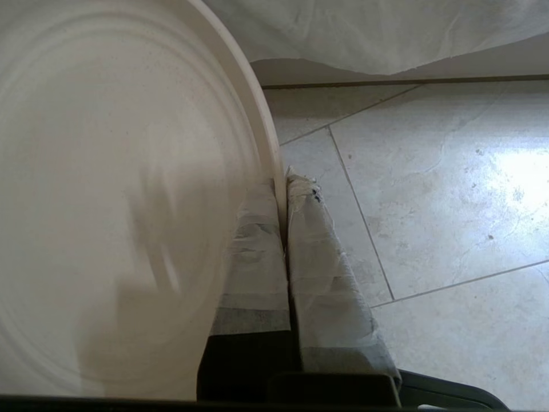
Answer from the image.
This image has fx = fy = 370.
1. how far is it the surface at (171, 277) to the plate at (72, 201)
6.5 cm
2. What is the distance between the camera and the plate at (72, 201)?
18.0 cm
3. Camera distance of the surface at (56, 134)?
17.5 cm
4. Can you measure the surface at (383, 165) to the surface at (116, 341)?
55.5 cm
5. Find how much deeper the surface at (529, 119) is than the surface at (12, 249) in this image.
40.0 cm
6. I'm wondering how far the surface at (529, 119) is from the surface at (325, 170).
31.7 cm
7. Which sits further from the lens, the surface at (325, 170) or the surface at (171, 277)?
The surface at (325, 170)
